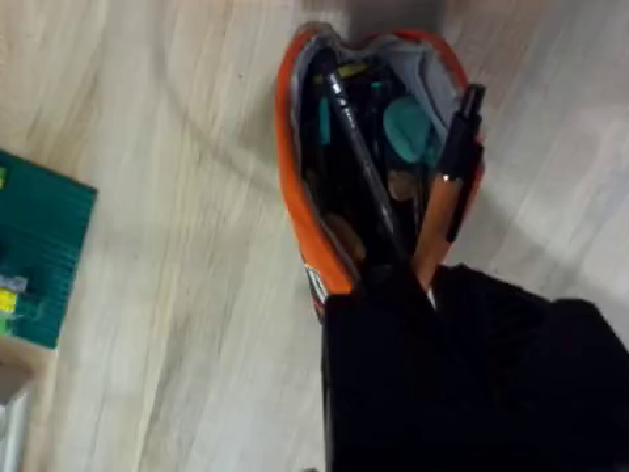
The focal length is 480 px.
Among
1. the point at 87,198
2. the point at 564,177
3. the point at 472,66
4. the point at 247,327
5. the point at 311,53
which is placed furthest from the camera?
the point at 247,327

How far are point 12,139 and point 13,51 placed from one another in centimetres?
6.3

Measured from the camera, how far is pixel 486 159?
1.127ft

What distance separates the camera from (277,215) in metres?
0.37

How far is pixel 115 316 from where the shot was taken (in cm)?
41.1

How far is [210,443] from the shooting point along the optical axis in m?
0.46

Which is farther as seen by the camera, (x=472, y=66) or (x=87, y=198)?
(x=87, y=198)

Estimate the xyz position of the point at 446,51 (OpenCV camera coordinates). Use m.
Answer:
(0.071, -0.098, 0.256)

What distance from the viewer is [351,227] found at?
32.4 centimetres

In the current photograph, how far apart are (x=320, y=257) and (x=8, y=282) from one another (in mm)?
218

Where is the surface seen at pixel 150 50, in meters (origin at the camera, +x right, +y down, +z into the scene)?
(-0.113, -0.127, 0.330)

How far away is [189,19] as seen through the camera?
32.2cm

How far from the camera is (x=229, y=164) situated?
1.168 ft

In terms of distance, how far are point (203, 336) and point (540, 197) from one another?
0.29 m

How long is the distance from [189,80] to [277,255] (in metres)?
0.14

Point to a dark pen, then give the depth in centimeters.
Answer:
(362,157), 30.5 centimeters

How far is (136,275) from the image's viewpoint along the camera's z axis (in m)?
0.40

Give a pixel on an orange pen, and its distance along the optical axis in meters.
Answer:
[440,197], 0.196 meters

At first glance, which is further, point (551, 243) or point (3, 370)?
point (3, 370)
